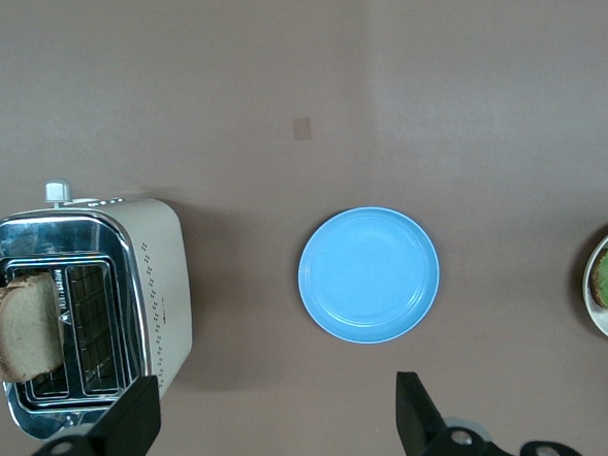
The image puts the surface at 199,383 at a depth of 606 millimetres.
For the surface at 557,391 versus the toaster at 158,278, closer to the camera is the toaster at 158,278.
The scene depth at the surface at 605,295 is 566 millimetres.
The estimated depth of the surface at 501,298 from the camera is 590 millimetres.
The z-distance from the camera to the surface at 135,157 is 553 millimetres.
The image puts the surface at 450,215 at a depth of 570 millimetres.
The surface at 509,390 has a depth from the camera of 613 millimetres.
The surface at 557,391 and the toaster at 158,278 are 615 millimetres apart.
